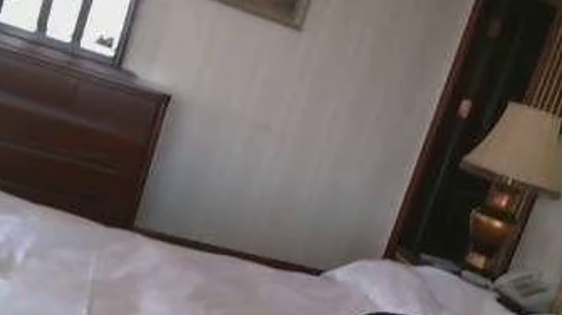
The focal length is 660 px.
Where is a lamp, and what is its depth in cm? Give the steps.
Pixel: (514, 158)
Edge pixels: (506, 241), (513, 102)
Size in the image = √((513 - 506)² + (241 - 102)²) = 139 px
Actual size ≈ 56.6 cm
Depth = focal length · actual size / size in the image = 660 · 56.6 / 139 = 268.7 cm
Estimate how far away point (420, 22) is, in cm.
374.9
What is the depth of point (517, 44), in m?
3.686
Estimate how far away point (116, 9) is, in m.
3.216
